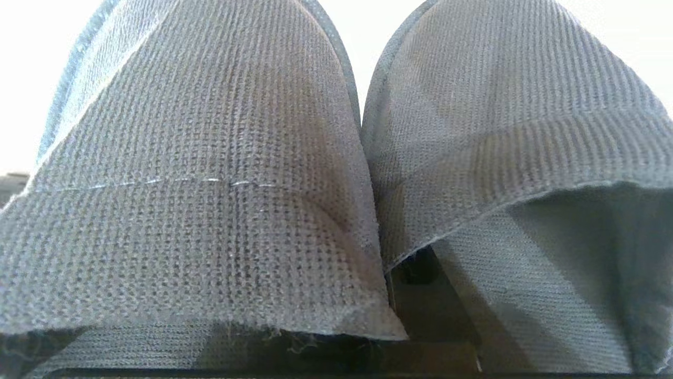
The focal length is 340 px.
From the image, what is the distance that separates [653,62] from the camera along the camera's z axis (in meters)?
0.371

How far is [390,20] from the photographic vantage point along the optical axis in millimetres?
357

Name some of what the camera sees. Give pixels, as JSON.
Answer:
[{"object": "slippers", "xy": [210, 184]}]

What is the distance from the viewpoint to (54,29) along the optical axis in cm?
36.7

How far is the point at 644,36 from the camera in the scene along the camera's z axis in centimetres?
36.2
